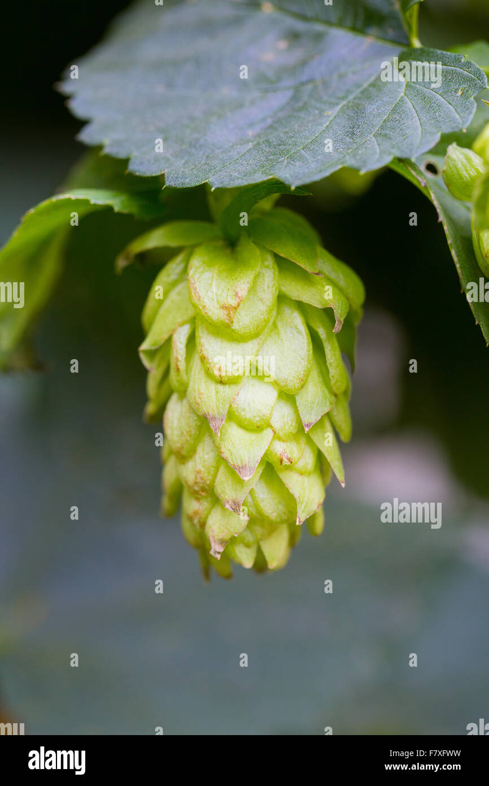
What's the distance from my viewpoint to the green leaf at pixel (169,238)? About 12.3 centimeters
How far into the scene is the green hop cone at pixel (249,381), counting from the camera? About 11.2 centimeters
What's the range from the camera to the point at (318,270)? About 11.6 centimeters
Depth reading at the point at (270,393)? About 11.2 centimeters
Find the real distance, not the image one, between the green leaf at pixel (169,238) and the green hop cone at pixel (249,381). About 2.6 centimeters
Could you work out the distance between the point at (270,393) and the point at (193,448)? About 1.4 centimeters
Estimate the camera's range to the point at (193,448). About 11.8 centimeters
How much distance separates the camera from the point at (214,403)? About 11.2 centimeters
